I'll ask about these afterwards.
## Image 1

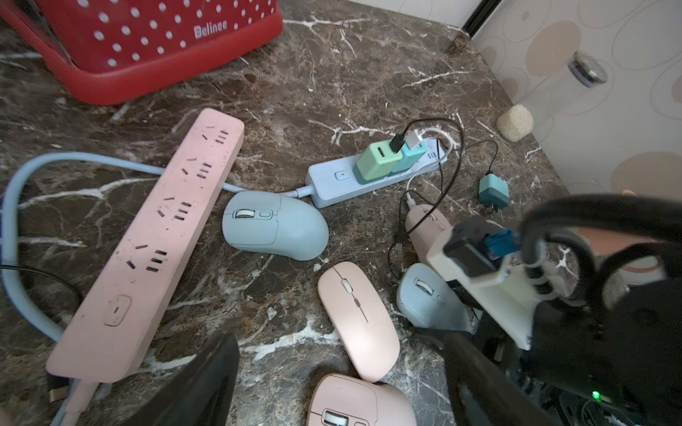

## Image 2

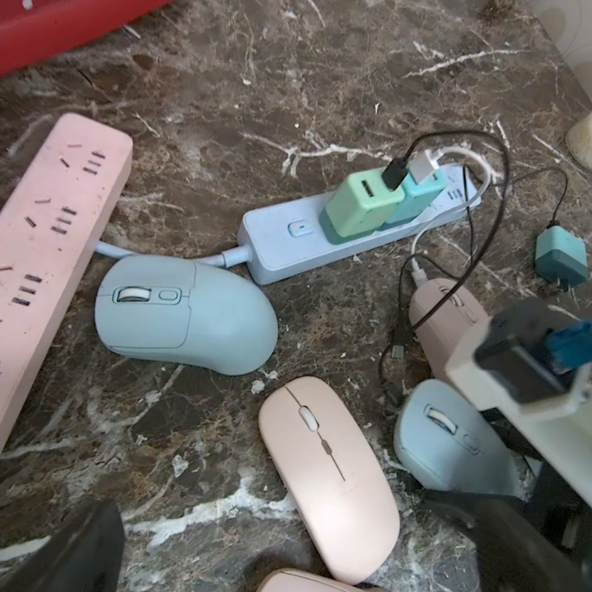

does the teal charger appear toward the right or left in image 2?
right
